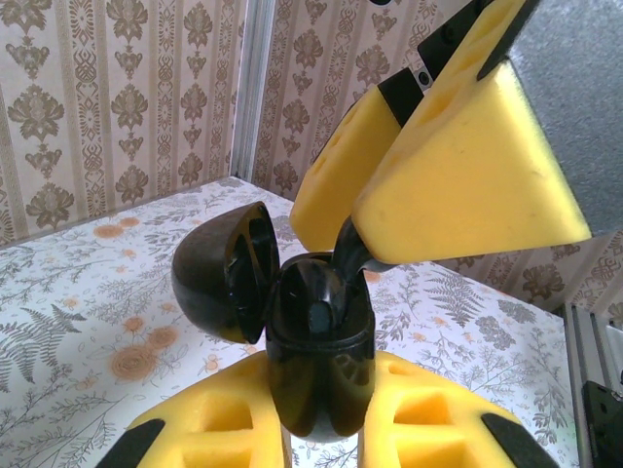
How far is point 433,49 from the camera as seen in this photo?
0.428 feet

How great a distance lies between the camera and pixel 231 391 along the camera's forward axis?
0.230 ft

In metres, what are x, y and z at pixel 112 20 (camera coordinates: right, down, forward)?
(-0.291, -0.306, 0.539)

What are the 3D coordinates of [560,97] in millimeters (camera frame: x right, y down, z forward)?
(41, -23, 63)

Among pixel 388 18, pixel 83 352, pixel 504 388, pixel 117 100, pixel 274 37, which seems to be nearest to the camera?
pixel 83 352

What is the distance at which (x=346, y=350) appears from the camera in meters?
0.061

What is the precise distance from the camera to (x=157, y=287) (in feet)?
1.607

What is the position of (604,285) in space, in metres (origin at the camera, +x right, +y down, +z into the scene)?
(0.488, 0.085, 0.634)

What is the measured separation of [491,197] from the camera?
0.068 m

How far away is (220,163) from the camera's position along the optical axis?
87.1 cm

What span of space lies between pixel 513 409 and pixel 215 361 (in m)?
0.343

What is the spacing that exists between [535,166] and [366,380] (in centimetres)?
4.6

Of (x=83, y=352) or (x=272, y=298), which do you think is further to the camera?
(x=83, y=352)

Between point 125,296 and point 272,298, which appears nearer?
point 272,298

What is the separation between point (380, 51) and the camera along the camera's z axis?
68.8 cm

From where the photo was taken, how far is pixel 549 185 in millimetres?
64

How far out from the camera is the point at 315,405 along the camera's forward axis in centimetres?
6.3

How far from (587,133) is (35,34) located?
60.9cm

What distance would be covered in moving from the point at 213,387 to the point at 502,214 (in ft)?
0.204

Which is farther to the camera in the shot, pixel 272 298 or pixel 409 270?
pixel 409 270

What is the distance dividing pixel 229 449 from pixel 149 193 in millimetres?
742

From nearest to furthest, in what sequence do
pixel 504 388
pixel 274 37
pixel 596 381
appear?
pixel 504 388
pixel 596 381
pixel 274 37

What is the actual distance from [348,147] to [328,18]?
69.5 centimetres
